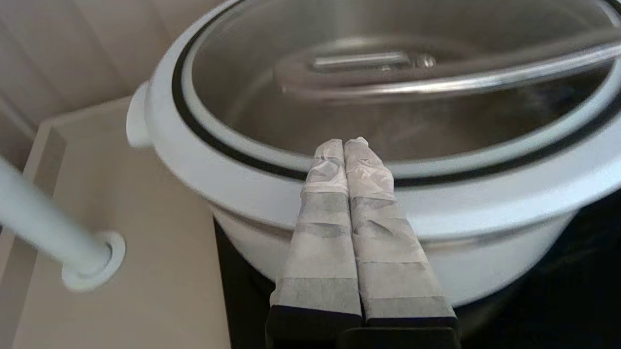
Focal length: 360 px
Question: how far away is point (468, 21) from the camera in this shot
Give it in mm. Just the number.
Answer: 338

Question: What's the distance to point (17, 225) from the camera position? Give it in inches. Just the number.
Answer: 10.1

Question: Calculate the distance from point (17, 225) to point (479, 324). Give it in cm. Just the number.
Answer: 33.4

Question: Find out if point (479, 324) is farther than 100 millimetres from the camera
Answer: Yes

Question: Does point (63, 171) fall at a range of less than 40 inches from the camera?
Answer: Yes

